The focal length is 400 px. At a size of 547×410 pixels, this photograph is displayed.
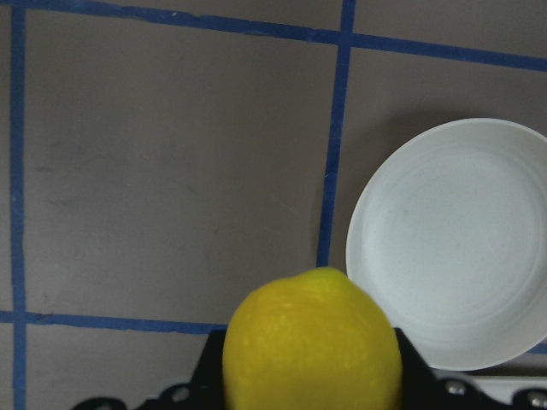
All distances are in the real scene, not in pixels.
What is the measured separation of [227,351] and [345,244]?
20.9 centimetres

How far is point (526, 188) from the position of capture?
324 mm

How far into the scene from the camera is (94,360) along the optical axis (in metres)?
0.328

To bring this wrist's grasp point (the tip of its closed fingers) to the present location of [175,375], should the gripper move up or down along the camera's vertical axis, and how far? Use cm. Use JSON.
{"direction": "down", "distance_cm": 8.6}

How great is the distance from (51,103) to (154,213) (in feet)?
0.361

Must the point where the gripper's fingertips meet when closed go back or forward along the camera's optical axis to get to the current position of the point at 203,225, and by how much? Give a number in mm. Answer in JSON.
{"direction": "forward", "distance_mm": 157}

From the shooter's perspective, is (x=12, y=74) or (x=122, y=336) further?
(x=122, y=336)

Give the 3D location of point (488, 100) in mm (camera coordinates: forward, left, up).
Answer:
(316, -170, 84)

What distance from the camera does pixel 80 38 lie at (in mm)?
290

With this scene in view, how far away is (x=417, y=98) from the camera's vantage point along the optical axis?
0.312 metres

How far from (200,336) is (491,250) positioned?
0.832 ft

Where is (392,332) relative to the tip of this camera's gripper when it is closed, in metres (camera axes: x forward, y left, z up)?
(-0.024, -0.028, 0.014)

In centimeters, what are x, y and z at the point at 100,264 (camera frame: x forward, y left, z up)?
(31.6, 13.9, -4.7)

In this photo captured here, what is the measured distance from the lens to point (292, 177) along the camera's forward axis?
1.036 ft

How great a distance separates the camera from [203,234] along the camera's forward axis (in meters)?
0.318

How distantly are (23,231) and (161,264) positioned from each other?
0.356ft

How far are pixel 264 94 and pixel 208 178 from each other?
78mm

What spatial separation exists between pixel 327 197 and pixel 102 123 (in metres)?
0.183

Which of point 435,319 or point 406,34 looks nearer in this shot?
point 406,34

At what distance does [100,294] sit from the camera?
320mm

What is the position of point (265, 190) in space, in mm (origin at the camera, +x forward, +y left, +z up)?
(316, 8, 12)

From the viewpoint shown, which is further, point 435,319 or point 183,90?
point 435,319

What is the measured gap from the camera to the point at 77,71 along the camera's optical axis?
0.962 feet

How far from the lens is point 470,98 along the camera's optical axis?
0.315 metres

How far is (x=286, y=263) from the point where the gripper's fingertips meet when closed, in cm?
16.7
